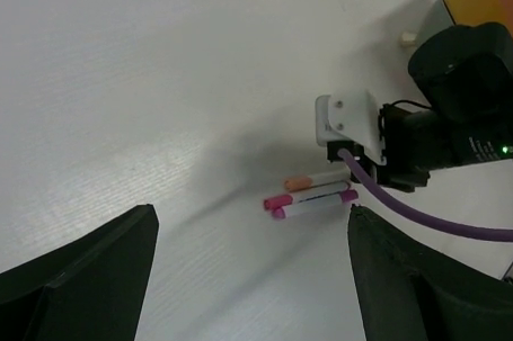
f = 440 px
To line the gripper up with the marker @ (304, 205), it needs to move 48 mm to the right.
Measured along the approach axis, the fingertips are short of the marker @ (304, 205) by 189 mm.
